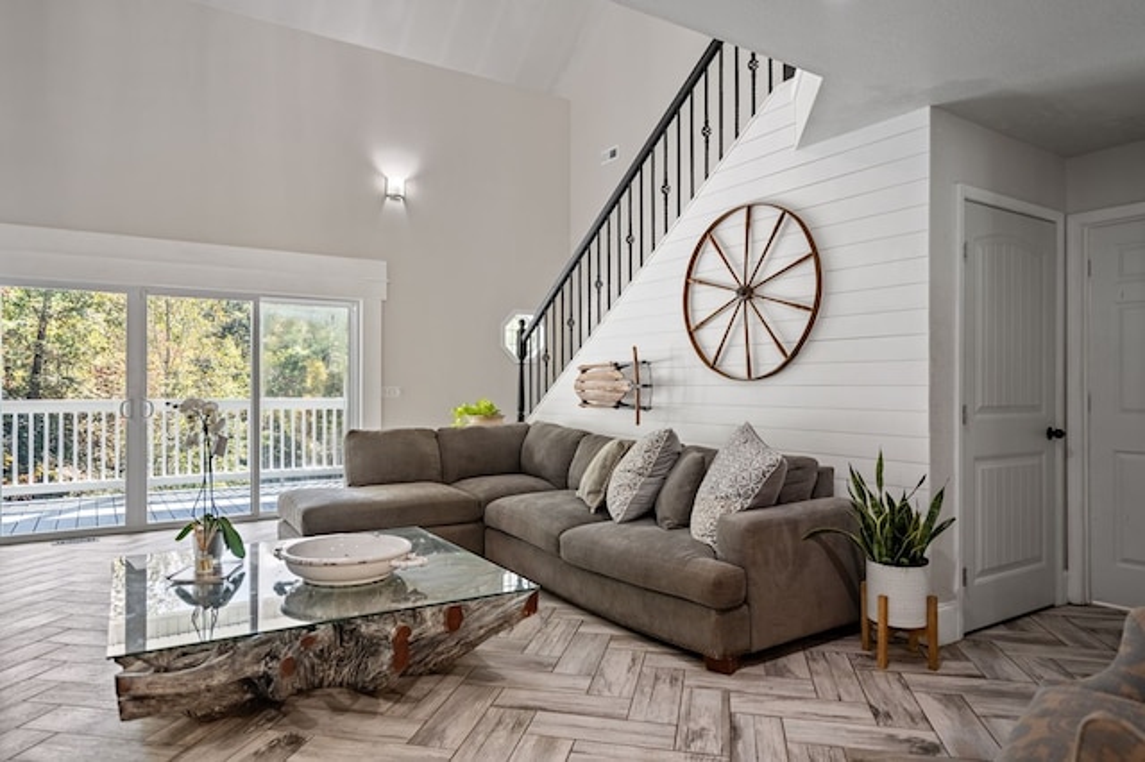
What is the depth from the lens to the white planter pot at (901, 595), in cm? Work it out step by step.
Opposite edges: (898, 566), (898, 629)
Physical size across the line of sight: about 25.0 cm
Size in pixels = 629 - 566 = 63 px
Focal length: about 720 px
Depth = focal length * physical size / size in pixels = 720 * 25.0 / 63 = 285.7 cm
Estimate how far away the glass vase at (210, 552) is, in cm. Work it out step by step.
Opposite edges: (203, 525), (206, 579)
Physical size across the line of sight: about 21.0 cm
Size in pixels = sqrt((206 - 203)^2 + (579 - 525)^2) = 54 px
Depth = focal length * physical size / size in pixels = 720 * 21.0 / 54 = 280.0 cm
